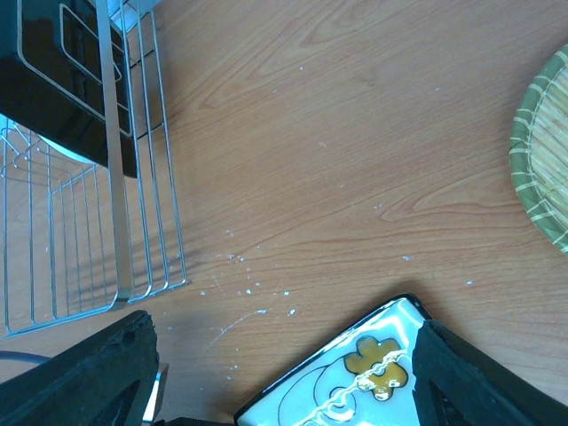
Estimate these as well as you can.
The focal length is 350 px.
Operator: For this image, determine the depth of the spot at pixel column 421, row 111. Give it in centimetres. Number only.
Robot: 28.3
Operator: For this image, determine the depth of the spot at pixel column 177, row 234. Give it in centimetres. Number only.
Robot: 41.9
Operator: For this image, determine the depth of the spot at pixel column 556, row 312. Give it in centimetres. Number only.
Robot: 22.4
